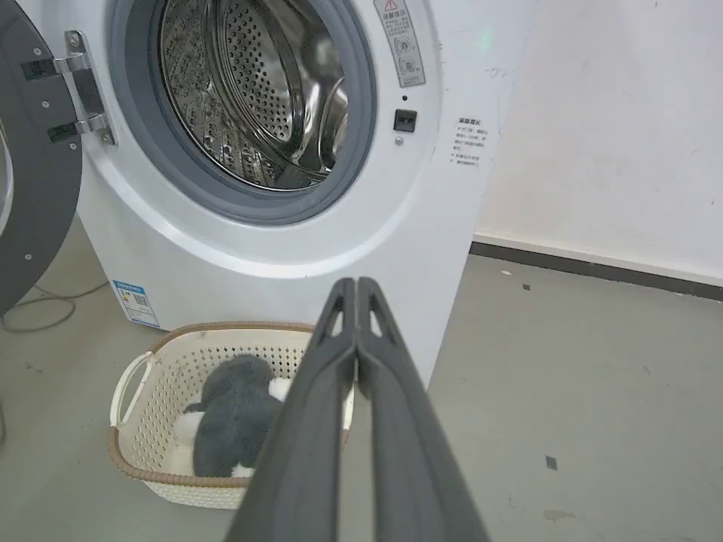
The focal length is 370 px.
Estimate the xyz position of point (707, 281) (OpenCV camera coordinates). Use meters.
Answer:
(0.871, 0.026, 0.926)

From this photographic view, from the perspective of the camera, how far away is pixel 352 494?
0.54 m

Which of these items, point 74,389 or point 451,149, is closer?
point 451,149

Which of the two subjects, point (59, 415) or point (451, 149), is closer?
point (451, 149)

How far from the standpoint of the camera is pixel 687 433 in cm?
65.1

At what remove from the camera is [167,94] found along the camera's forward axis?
0.52 m

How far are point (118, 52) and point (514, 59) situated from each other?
44.6cm

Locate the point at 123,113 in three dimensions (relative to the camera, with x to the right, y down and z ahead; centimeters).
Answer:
(-31.5, -21.0, 47.2)

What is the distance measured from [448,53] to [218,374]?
533 millimetres

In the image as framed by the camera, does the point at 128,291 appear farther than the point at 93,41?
Yes

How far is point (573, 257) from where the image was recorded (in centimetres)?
97.3

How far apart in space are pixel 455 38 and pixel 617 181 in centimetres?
72.1

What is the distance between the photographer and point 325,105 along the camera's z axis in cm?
78.0

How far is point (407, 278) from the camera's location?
497 mm

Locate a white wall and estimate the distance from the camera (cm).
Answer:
(659, 135), 77.0 cm

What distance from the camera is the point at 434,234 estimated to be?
17.62 inches

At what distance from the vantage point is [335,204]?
48.1 centimetres

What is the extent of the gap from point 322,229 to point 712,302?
1.06 meters
